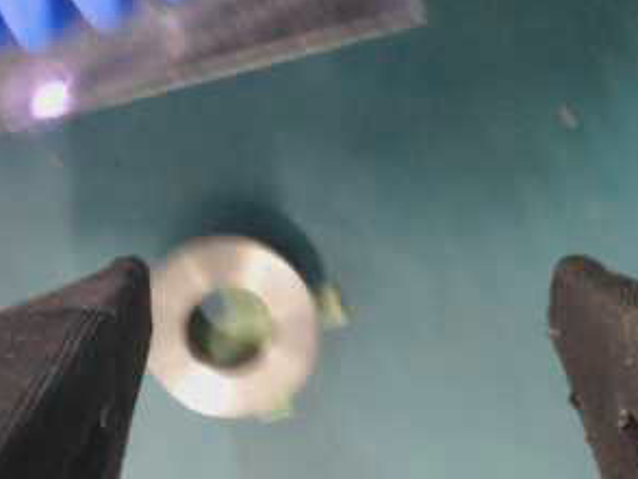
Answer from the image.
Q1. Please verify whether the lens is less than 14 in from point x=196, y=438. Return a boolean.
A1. True

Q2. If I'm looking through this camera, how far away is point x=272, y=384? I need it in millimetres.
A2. About 193 mm

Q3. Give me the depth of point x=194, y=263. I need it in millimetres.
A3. About 188 mm

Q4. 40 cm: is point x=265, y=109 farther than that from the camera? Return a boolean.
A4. False

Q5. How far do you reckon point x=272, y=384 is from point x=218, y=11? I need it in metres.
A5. About 0.055 m

